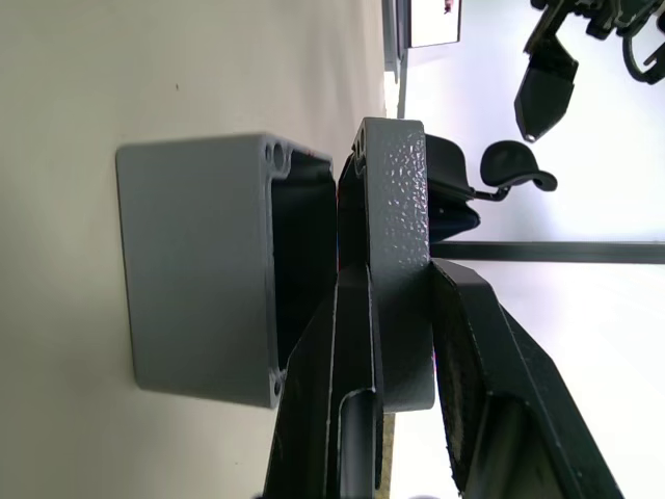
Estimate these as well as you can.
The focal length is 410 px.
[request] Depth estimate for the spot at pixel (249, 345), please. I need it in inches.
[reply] 4.0 inches
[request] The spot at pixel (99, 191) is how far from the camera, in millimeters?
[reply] 106 millimeters
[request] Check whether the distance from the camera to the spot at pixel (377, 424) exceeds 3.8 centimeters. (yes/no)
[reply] Yes
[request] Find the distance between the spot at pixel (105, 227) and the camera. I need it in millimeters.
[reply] 108 millimeters
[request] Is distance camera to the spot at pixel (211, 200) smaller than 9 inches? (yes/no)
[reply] Yes
